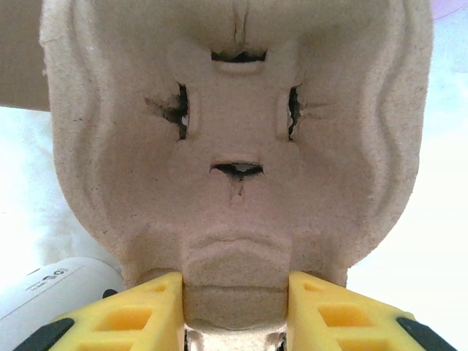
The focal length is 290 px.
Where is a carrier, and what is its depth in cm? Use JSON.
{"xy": [234, 146], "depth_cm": 9.8}
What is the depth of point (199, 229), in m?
0.09
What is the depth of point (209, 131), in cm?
9.8
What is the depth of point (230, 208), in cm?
8.9
